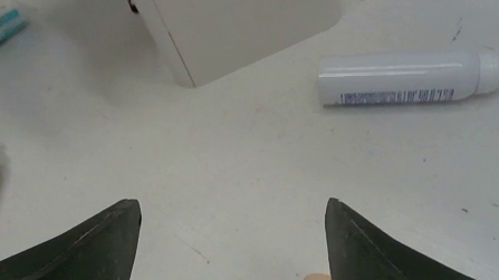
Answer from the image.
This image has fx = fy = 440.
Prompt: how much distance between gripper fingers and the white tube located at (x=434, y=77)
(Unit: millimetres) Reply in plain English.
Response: About 275 mm from the white tube located at (x=434, y=77).

